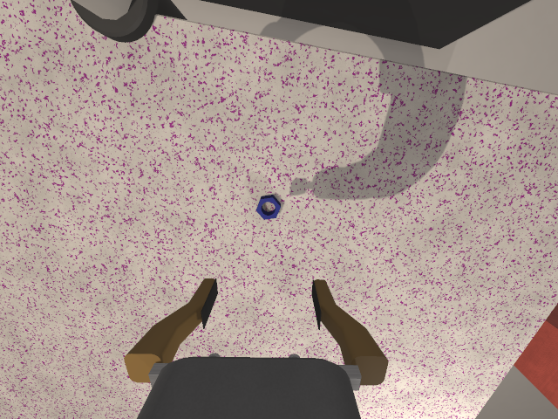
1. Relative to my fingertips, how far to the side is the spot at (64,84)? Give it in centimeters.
left: 27.1 cm
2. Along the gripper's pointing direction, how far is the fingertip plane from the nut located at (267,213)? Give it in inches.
7.2 in
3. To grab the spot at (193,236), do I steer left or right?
left
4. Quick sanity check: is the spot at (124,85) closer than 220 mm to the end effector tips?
no
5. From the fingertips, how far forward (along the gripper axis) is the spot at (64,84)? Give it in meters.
0.193 m
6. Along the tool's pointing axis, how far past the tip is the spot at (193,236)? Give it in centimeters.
19.2 cm
